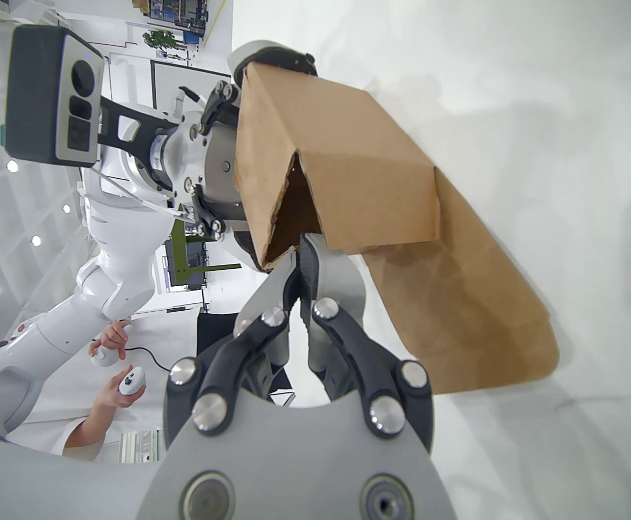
Question: Find the real distance, not the image one, between the point at (446, 271) and the point at (199, 291). In m, please.
Answer: 5.409 m

Question: Tell me if the point at (232, 189) is beyond 0.4 m from the camera.
Answer: No

Question: How far from the camera would you say the point at (186, 23) is (m)?
Answer: 3.338 m

